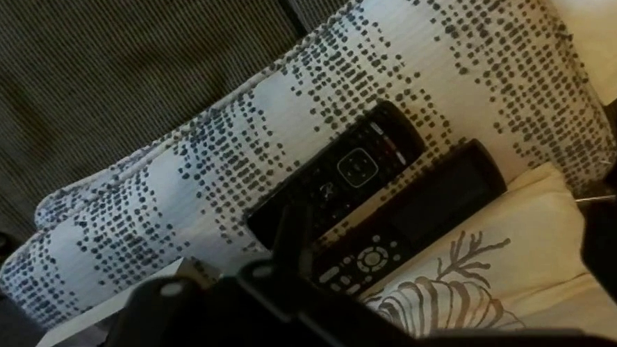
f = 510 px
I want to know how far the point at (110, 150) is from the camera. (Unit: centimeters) It's about 61.0 centimetres away.
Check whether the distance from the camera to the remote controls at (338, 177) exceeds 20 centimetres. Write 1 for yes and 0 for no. 1
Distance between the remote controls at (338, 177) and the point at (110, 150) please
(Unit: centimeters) I'd say 32.9 centimetres.
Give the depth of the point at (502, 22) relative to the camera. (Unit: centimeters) Its depth is about 38.8 centimetres.
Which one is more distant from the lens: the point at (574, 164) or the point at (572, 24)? The point at (572, 24) is deeper.
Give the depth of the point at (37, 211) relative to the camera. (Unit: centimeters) Estimated at 60.5 centimetres.
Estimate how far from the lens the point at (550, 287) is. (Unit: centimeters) Close to 38.6 centimetres.
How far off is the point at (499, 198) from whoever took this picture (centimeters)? Around 42.9 centimetres.
